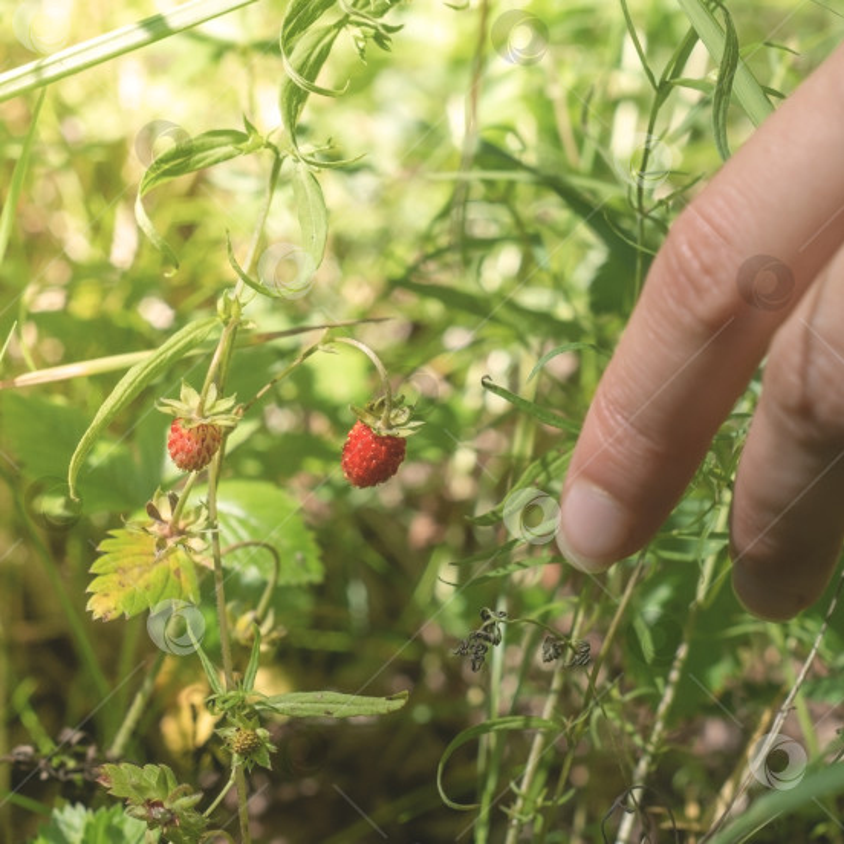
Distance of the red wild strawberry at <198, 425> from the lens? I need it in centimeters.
25.1 centimeters
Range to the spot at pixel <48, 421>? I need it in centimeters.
33.1 centimeters
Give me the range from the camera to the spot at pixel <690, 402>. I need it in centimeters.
25.8 centimeters
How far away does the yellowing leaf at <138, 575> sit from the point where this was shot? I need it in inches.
10.3 inches
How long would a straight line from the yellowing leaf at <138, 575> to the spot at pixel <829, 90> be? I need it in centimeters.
13.4 centimeters
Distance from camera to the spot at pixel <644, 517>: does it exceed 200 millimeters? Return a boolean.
True
